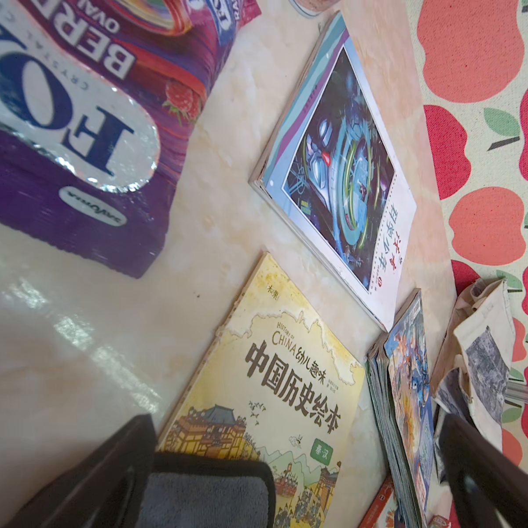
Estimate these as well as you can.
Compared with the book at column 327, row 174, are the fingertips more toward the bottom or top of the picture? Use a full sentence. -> The fingertips are nearer the bottom of the picture than the book at column 327, row 174.
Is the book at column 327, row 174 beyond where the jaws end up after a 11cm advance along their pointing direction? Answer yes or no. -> yes
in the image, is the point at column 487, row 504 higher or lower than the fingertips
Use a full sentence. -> In the image, the point at column 487, row 504 appears lower than the fingertips.
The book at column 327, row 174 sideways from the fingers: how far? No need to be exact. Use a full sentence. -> The arm's lateral step to align the jaws with the book at column 327, row 174 is 1in right.
